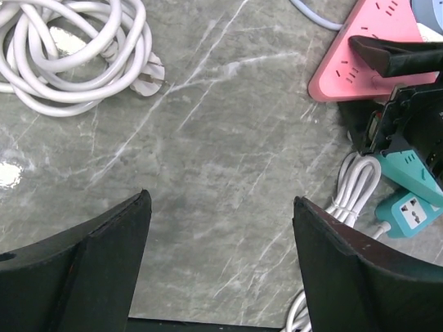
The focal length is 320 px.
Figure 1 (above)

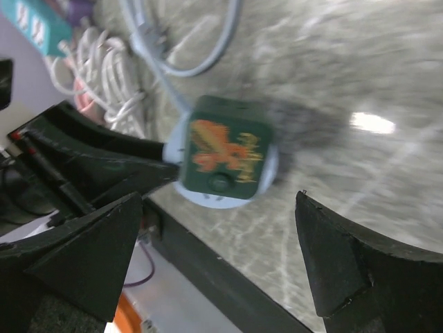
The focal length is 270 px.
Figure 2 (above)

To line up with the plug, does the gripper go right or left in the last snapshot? left
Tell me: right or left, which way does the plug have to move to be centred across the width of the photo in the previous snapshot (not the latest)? left
